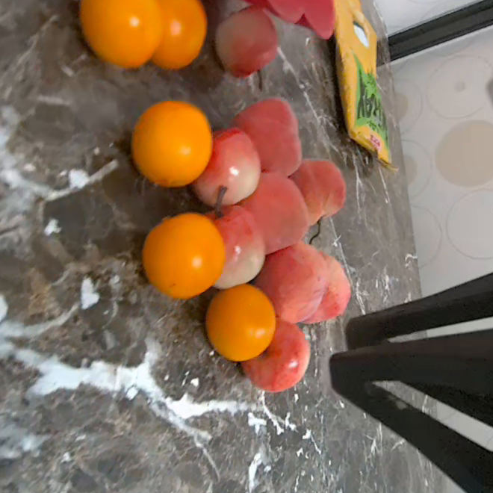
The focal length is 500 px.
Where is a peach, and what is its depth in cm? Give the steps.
Pixel: (278, 370)
Opposite edges: (258, 387), (303, 333)
Size in pixels = sqrt((303 - 258)^2 + (387 - 333)^2) = 70 px
True size ≈ 3.3 cm
Depth = focal length * true size / size in pixels = 500 * 3.3 / 70 = 23.6 cm
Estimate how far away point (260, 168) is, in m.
0.24
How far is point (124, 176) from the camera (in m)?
0.20
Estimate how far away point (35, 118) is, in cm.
17.0
